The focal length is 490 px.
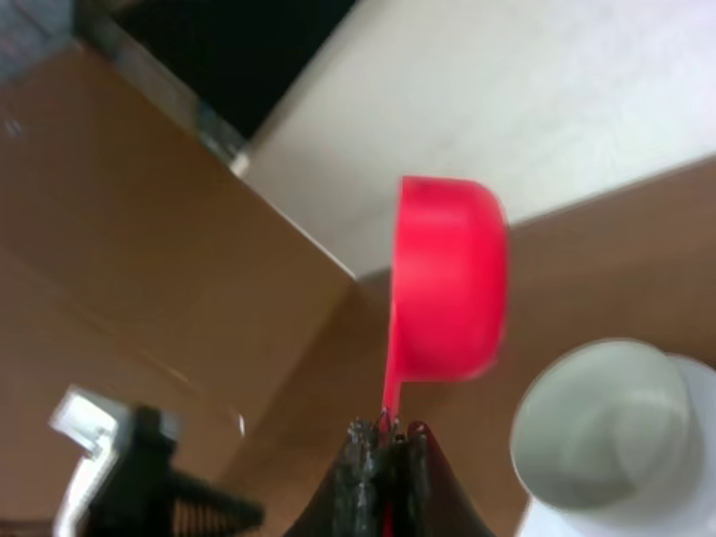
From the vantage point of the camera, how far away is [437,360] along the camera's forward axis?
112 millimetres

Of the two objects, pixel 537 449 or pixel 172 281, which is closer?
pixel 537 449

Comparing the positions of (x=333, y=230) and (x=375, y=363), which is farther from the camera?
(x=333, y=230)

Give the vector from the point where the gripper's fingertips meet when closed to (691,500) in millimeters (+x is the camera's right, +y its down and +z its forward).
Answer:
(178, 95, 159)

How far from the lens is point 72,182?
3.137 feet

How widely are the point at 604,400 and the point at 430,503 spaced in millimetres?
331

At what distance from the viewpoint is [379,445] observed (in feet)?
0.268

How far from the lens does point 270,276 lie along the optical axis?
3.567 ft

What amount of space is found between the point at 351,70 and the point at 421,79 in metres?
0.117

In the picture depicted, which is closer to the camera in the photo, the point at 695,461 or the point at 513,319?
the point at 695,461

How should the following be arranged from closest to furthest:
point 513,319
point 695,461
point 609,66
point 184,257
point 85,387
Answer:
point 695,461 < point 609,66 < point 513,319 < point 85,387 < point 184,257

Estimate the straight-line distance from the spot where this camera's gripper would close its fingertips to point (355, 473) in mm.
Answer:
26

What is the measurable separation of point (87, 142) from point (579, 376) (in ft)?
3.270

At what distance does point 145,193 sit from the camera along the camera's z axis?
1.010 metres

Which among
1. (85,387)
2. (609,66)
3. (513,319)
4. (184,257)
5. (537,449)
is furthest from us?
(184,257)

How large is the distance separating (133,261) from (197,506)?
0.742 m

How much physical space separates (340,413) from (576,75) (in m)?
0.565

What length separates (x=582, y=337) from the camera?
0.468 meters

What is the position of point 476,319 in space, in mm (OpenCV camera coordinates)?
(27, 12, 109)

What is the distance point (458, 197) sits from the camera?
0.116m

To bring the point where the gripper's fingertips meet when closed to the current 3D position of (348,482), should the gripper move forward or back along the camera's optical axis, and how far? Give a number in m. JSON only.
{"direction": "back", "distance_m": 0.027}

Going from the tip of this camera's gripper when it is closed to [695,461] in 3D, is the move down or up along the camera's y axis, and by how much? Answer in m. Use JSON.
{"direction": "down", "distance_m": 0.074}

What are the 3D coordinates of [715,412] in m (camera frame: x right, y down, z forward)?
(0.220, 0.089, 0.279)

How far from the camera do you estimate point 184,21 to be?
97.7 cm

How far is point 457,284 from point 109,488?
0.214 metres

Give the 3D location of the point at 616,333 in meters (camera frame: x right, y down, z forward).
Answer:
(0.244, 0.061, 0.437)

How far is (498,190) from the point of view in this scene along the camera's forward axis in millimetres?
717
